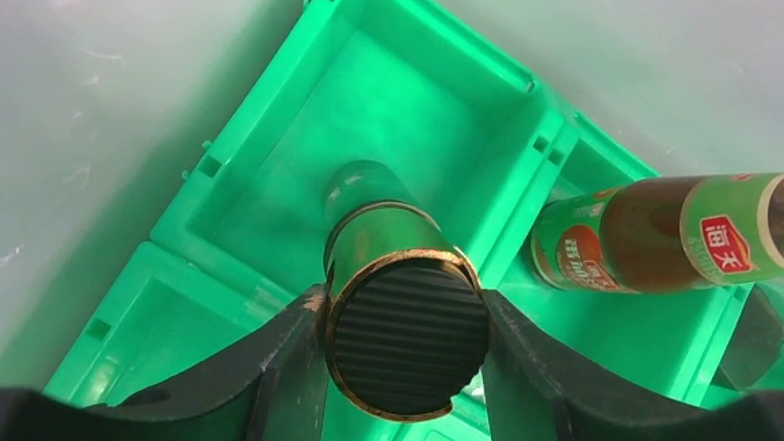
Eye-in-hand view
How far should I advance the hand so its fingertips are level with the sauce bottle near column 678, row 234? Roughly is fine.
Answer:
Still 5 centimeters.
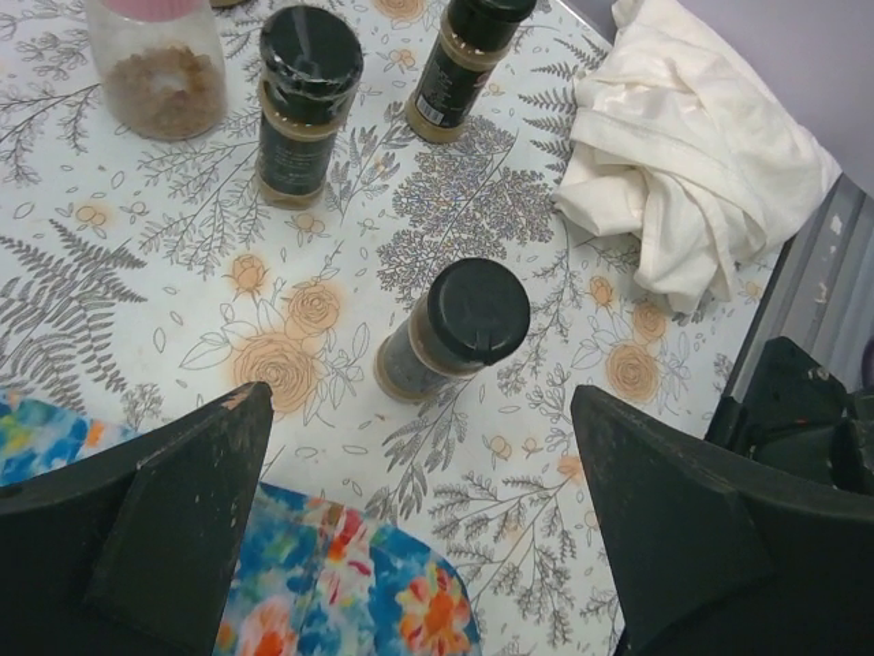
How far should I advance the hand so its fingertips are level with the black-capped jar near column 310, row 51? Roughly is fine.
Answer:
Still 14 centimeters.
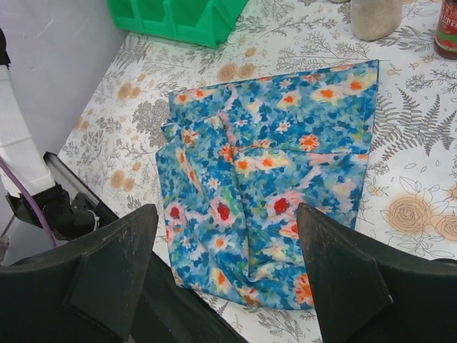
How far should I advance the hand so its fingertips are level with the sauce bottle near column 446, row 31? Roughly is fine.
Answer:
Still 24 centimeters.
